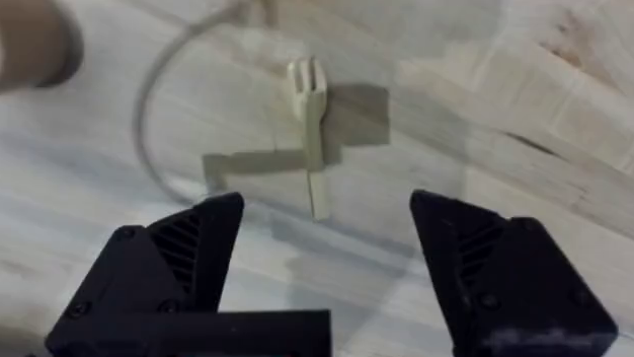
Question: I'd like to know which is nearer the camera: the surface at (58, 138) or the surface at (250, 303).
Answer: The surface at (58, 138)

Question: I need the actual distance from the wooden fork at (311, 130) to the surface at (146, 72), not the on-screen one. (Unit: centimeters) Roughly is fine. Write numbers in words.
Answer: Eleven centimetres

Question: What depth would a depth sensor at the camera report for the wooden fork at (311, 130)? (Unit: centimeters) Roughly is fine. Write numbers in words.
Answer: Twenty-five centimetres

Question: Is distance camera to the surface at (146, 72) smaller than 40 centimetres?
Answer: Yes

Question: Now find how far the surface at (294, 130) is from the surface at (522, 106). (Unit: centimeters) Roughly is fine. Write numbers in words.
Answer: Sixteen centimetres

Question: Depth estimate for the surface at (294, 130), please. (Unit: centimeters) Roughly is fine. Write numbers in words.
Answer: Twenty-five centimetres

